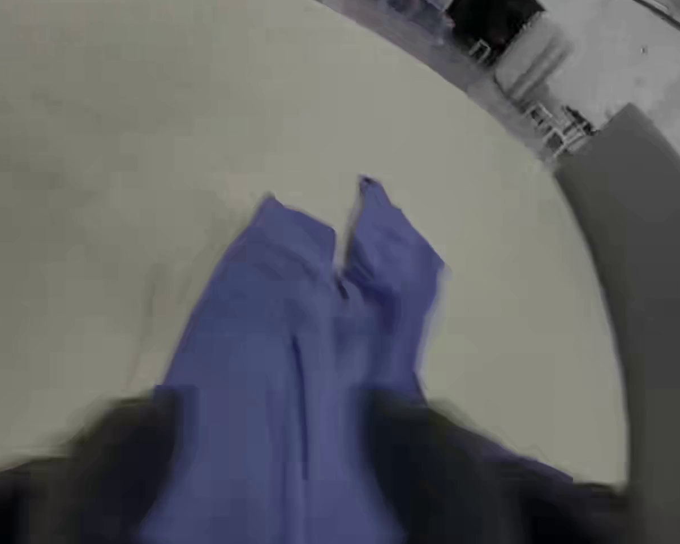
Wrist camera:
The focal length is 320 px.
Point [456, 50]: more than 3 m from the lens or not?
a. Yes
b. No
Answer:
a
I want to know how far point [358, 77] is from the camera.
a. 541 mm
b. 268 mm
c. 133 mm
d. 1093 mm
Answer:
a
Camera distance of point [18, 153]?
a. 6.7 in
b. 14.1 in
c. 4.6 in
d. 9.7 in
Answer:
a
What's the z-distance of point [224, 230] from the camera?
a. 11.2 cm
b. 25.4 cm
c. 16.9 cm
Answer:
b
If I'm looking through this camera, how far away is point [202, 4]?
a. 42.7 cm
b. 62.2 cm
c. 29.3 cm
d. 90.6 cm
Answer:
a
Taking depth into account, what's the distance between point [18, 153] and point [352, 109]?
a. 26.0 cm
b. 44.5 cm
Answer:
b
